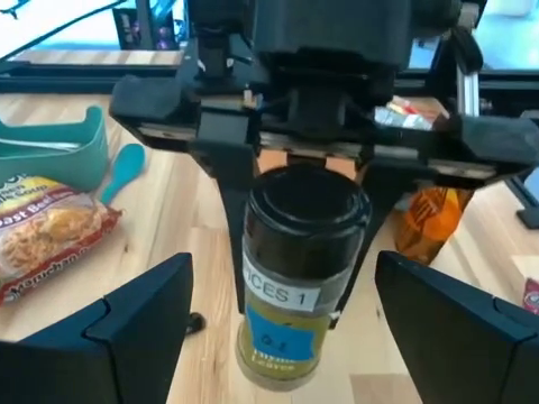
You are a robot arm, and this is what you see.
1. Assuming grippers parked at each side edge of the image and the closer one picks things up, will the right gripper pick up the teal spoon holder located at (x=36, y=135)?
No
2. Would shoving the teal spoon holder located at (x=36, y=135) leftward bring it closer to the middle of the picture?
No
